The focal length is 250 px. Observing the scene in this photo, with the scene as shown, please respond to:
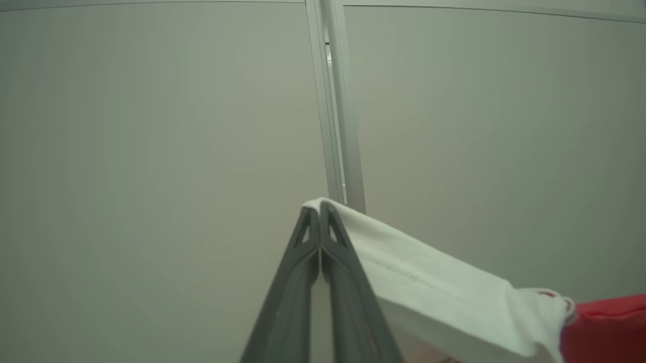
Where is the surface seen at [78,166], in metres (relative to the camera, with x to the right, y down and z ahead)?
(-0.423, -0.043, 0.412)

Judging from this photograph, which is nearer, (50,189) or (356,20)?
(50,189)

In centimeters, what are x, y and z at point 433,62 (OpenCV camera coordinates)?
(25.7, -30.0, 56.3)

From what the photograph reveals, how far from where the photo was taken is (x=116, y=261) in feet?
1.38

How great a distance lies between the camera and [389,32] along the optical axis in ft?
1.76

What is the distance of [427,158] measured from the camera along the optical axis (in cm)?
56.7

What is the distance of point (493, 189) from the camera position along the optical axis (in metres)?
0.61

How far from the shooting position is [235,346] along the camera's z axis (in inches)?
18.59

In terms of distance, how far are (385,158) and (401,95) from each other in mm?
147

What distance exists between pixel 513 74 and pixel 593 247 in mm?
573

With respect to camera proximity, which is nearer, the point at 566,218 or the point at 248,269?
the point at 248,269

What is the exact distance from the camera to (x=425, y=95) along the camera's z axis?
1.840ft

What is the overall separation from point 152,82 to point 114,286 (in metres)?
0.37

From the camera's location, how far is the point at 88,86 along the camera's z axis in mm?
409

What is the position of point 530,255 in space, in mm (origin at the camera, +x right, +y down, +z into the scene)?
(557, 173, 642)

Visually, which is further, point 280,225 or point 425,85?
point 425,85

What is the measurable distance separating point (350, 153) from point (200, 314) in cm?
43.1

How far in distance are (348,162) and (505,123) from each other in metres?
0.43

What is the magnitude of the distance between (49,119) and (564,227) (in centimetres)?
119.9

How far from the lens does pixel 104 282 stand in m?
0.42

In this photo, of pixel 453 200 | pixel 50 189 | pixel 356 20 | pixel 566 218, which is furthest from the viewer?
pixel 566 218

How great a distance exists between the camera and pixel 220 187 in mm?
460

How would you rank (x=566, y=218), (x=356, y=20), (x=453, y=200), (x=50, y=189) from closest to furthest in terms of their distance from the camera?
(x=50, y=189) < (x=356, y=20) < (x=453, y=200) < (x=566, y=218)
